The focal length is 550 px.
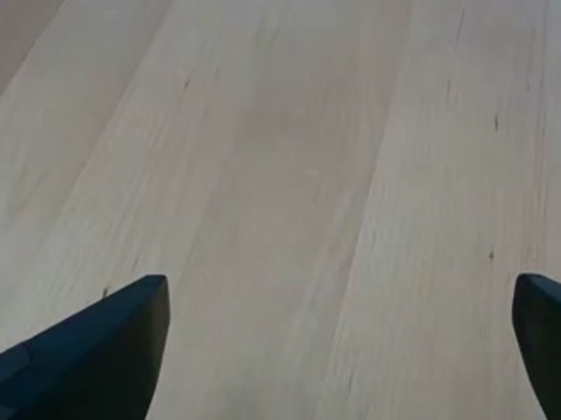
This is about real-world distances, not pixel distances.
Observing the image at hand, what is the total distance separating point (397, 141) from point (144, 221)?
8.3 cm

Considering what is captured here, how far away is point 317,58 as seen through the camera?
19.6 cm

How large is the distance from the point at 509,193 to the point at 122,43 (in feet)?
0.489

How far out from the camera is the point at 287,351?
147 mm

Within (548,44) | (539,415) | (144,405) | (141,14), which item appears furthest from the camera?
(141,14)

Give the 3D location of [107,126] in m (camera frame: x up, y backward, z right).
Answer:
(0.029, -0.190, -0.060)

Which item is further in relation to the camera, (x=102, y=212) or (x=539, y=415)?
(x=102, y=212)

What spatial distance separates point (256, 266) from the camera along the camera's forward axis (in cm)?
15.9

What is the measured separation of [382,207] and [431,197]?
0.015 meters

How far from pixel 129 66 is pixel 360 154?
93mm

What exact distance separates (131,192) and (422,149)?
94 millimetres

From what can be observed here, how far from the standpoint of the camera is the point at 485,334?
0.470 ft

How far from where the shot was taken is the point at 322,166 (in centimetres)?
17.3

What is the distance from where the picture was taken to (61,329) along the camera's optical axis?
0.080 metres

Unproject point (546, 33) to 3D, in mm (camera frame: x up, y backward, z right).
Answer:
(62, -191, 94)

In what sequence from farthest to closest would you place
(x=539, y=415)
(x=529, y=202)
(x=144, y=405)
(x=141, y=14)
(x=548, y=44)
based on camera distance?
(x=141, y=14)
(x=548, y=44)
(x=529, y=202)
(x=539, y=415)
(x=144, y=405)

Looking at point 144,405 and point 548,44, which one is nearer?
point 144,405

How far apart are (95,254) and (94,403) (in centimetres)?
9.7

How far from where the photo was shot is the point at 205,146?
0.597 feet

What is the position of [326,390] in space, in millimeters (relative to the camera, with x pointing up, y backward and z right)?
(-46, -141, 12)

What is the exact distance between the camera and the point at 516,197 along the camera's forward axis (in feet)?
0.530

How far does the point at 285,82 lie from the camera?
0.192m
